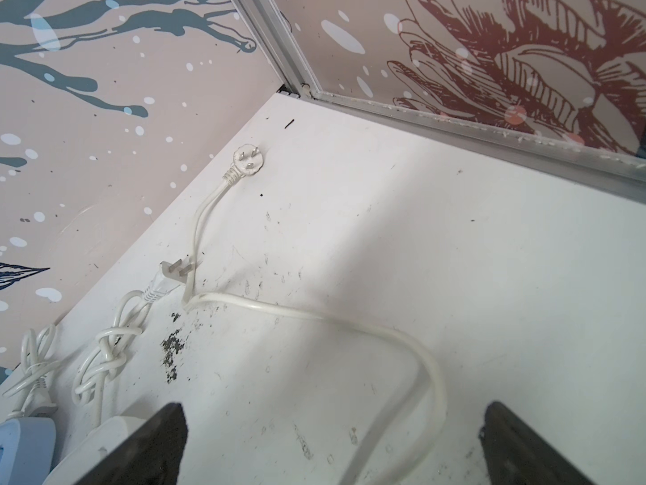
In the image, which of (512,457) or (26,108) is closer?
(512,457)

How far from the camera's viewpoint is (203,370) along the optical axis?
9.79 inches

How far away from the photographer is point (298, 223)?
281 mm

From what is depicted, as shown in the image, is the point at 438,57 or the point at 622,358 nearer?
the point at 622,358

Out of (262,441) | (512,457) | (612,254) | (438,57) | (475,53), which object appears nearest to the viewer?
(512,457)

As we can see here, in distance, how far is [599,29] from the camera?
0.543ft

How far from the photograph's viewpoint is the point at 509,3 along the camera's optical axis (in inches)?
7.40

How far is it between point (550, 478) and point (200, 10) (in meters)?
0.512

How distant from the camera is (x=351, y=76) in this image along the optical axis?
1.292 ft

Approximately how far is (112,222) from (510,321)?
0.495 metres

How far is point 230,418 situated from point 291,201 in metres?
0.182

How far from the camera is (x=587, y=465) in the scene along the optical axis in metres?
0.119

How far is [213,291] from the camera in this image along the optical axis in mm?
294

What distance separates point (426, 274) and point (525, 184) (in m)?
0.085

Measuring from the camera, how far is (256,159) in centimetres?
35.9

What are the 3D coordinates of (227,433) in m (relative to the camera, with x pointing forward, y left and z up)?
(0.210, 0.066, -0.123)

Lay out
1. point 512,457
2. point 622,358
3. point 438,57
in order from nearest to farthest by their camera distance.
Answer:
point 512,457
point 622,358
point 438,57

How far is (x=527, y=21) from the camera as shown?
189mm

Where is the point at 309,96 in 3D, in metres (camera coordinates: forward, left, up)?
(0.488, 0.021, 0.220)

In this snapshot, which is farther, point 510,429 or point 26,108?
point 26,108

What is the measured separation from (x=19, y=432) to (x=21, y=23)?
14.61 inches

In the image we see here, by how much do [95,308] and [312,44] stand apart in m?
0.425

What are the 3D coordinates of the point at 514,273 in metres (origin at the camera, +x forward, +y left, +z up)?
(0.169, -0.110, -0.016)
